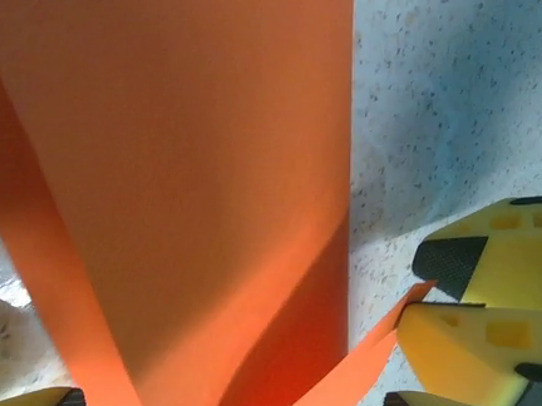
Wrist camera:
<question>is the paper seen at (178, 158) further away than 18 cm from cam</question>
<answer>no</answer>
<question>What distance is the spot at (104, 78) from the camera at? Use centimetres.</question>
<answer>~8.5 cm</answer>
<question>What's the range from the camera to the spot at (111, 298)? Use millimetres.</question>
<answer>~98 mm</answer>
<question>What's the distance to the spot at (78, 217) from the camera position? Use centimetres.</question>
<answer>~8.8 cm</answer>
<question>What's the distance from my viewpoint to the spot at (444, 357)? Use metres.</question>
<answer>~0.134 m</answer>
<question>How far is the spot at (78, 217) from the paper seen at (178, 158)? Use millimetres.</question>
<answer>~24 mm</answer>
